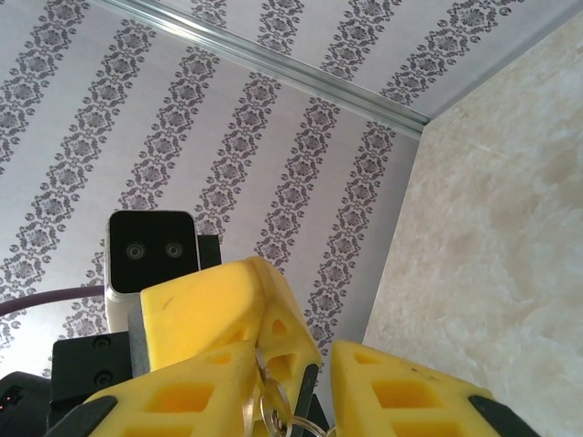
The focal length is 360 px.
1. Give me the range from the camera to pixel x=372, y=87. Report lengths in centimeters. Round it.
74 centimeters
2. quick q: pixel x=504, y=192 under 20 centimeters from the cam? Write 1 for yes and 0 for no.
0
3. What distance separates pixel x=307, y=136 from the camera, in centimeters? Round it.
75 centimeters
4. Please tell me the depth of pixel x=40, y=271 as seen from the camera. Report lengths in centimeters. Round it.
64 centimeters
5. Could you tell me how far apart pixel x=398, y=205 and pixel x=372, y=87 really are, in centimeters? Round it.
25 centimeters
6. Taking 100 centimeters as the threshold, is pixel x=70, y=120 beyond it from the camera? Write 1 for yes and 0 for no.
0
